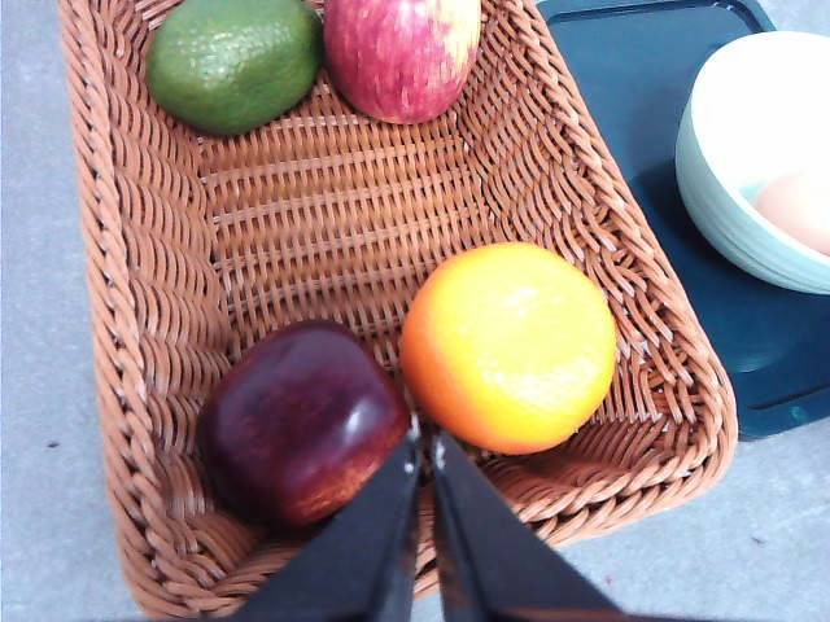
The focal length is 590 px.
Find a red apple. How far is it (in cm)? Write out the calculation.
Position in the image: (398, 53)
Edges: (327, 62), (474, 62)
Span in pixels = 474 - 327 = 147 px
Real span ≈ 6.6 cm
Distance from the camera = focal length × real span / span in pixels = 590 × 6.6 / 147 = 26.5 cm
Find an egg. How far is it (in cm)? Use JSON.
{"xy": [796, 207], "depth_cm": 32.0}
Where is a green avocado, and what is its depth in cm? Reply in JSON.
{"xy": [234, 58], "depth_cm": 24.2}
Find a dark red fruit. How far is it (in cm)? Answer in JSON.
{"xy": [300, 421], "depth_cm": 17.4}
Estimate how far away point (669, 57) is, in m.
0.36
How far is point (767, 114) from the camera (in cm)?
32.2
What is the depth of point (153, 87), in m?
0.25
